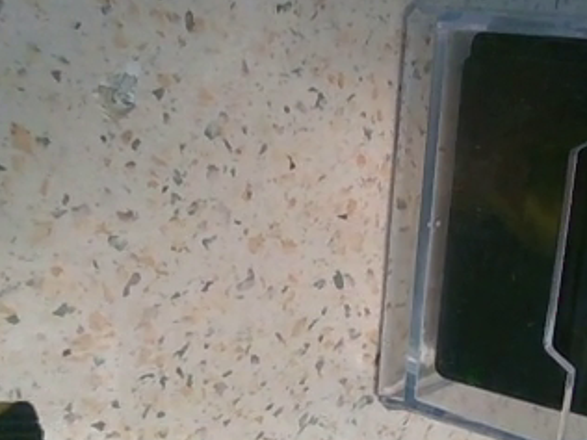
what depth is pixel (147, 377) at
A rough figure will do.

Maybe 15 centimetres.

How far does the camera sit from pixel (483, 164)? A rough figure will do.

Close to 18 centimetres.

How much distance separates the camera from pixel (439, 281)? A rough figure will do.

Its depth is about 19 centimetres.

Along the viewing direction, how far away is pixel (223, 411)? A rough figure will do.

That's 17 centimetres.

